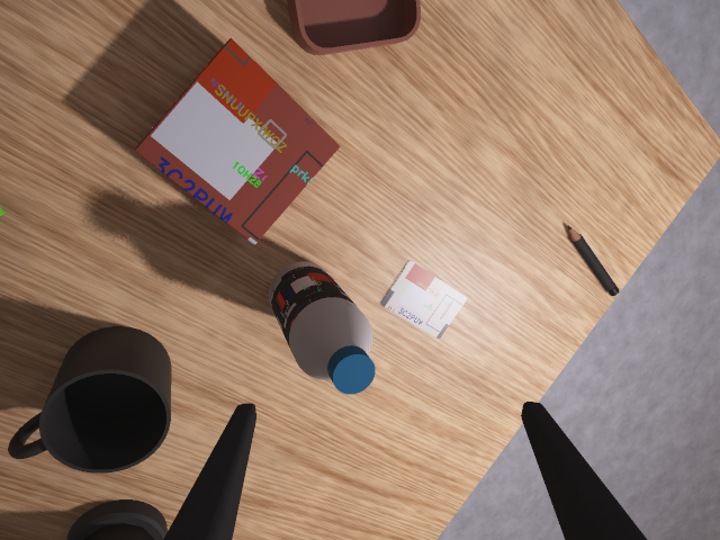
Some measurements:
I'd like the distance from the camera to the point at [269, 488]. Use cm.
53.8 cm
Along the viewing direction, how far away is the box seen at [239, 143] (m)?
0.375 m
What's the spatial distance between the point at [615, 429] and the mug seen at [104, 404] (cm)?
175.2 cm
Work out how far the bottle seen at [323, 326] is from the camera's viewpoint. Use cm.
36.2 cm
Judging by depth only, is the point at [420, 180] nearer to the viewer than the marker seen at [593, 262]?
Yes
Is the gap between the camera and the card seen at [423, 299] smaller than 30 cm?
No
